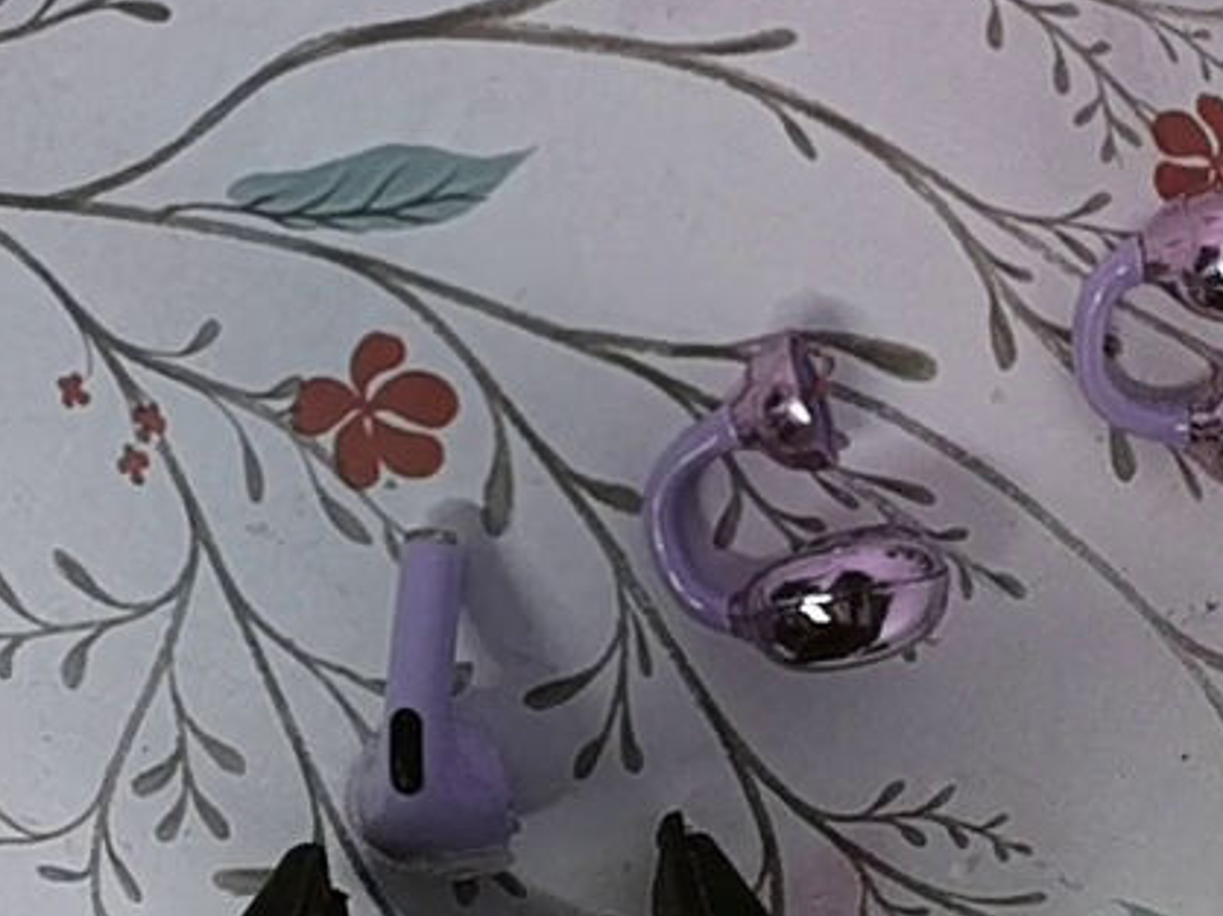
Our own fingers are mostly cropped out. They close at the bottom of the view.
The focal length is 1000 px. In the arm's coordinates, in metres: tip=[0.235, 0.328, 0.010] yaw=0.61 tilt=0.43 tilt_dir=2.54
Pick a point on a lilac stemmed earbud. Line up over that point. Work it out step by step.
Lilac stemmed earbud: at (861, 598)
Where the gripper would land: (503, 867)
Error right in the picture: about 0.032 m
Error up in the picture: about 0.035 m
Picture right, in the arm's axes = (cos(yaw), sin(yaw)) = (cos(0.61), sin(0.61)) = (0.820, 0.573)
Picture up, in the arm's axes = (-sin(yaw), cos(yaw)) = (-0.573, 0.820)
Move = error right * picture right + error up * picture up = 0.032 * (0.820, 0.573) + 0.035 * (-0.573, 0.820) = (0.006, 0.047) m
Target = tip + move = (0.235, 0.328) + (0.006, 0.047) = (0.241, 0.375) m
Distance to move = sqrt(0.006^2 + 0.047^2) = 0.047 m
Lined up already (within 0.02 m)? 0.047 >= 0.02, so no
